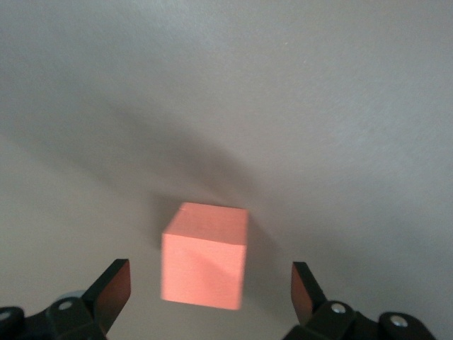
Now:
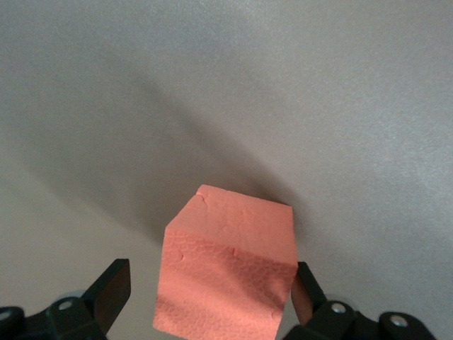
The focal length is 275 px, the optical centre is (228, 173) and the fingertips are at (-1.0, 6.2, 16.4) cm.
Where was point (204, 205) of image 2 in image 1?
[186, 216]
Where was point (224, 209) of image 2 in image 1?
[200, 217]
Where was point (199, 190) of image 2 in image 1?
[180, 206]
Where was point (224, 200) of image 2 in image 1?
[199, 211]
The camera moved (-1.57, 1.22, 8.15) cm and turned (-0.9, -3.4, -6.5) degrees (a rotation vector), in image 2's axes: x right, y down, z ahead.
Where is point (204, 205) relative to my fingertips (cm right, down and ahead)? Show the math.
Same point in image 1: (186, 216)
Lens distortion: small
With the camera's turn undone = (186, 216) rotated by (0.9, 3.4, 6.5) degrees = (198, 207)
Shift in x = 198 − 204 = -6 px, too small to triangulate
Depth ≈ 14.5 cm
Right of the camera = (x − centre x) × depth / focal length = (204 − 228) × 14.5 / 275 = -1.3 cm
Down from the camera = (y − centre y) × depth / focal length = (205 − 173) × 14.5 / 275 = 1.7 cm
From the fingertips = (right, down, depth) − fingertips = (-1.3, 1.7, 14.5) − (-1.0, 6.2, 16.4) = (-0.3, -4.5, -1.9) cm
Would closing now pinch that exact spot? no
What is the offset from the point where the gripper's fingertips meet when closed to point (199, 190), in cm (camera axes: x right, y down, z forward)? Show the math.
Same point in image 1: (180, 206)
Lens distortion: small
With the camera's turn undone = (180, 206) rotated by (0.9, 3.4, 6.5) degrees = (194, 197)
Shift in y = 197 − 190 = 7 px, too small to triangulate
Depth ≈ 16.2 cm
Right of the camera = (x − centre x) × depth / focal length = (199 − 228) × 16.2 / 275 = -1.7 cm
Down from the camera = (y − centre y) × depth / focal length = (190 − 173) × 16.2 / 275 = 1.0 cm
From the fingertips = (right, down, depth) − fingertips = (-1.7, 1.0, 16.2) − (-1.0, 6.2, 16.4) = (-0.7, -5.2, -0.2) cm
Would closing now pinch that exact spot? no
